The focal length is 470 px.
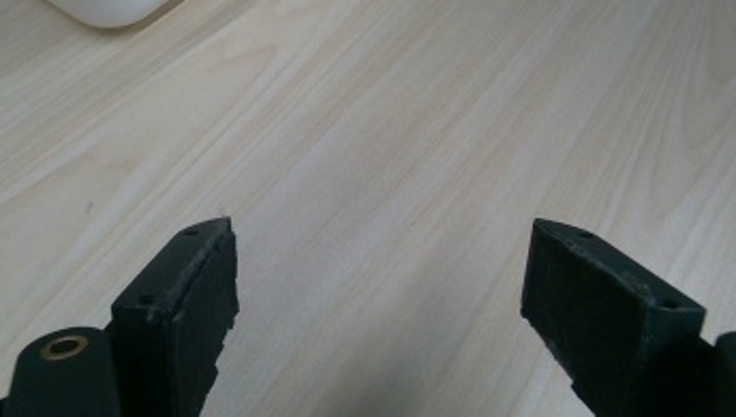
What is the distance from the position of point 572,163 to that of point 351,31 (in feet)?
0.37

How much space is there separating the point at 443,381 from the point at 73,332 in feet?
0.34

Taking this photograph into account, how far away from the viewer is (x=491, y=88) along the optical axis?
0.657ft

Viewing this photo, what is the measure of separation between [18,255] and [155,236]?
47 mm

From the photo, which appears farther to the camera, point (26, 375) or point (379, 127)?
point (379, 127)

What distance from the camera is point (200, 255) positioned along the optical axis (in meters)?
0.08

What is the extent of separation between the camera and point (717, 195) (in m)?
0.18

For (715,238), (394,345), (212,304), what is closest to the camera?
(212,304)

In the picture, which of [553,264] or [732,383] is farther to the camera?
[553,264]

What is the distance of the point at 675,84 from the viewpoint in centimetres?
20.6

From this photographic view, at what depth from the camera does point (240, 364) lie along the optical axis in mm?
138

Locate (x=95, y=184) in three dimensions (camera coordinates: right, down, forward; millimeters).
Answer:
(-102, -9, 167)

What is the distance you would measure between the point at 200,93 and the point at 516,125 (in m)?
0.13

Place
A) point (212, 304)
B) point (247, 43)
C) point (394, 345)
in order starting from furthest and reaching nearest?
point (247, 43) > point (394, 345) > point (212, 304)

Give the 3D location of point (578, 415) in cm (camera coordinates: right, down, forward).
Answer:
(6.1, 6.0, 13.6)

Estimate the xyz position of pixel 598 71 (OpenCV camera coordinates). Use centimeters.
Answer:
(9.9, -5.9, 20.8)

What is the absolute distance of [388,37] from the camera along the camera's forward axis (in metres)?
0.21

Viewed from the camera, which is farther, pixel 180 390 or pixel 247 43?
pixel 247 43

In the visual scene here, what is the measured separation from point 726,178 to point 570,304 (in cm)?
13.7

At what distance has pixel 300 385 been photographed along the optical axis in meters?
0.14

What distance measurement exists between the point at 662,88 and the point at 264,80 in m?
0.17

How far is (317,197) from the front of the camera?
169 mm

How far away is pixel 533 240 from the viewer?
0.10 m
